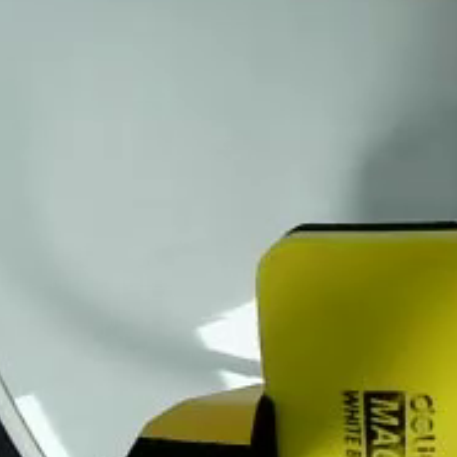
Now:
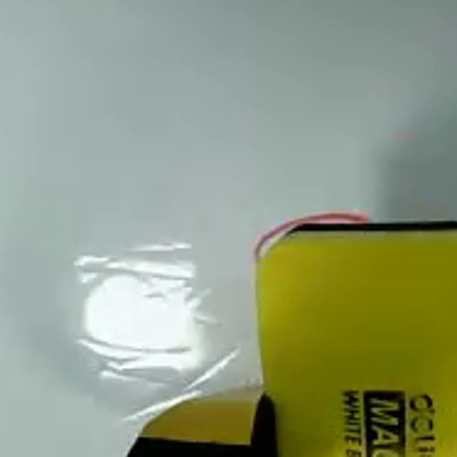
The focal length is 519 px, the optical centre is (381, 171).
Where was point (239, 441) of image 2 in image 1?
on the gripper
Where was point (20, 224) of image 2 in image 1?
out of view
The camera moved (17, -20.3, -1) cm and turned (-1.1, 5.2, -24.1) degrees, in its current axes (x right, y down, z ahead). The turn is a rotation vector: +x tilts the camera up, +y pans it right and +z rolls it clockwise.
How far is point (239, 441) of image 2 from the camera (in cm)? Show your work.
Same point in image 1: it moves with the camera, so can't triangulate
Estimated depth ~ 7.8 cm
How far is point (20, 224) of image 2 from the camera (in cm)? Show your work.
Same point in image 1: out of view, so can't triangulate
Estimated depth ~ 16.7 cm
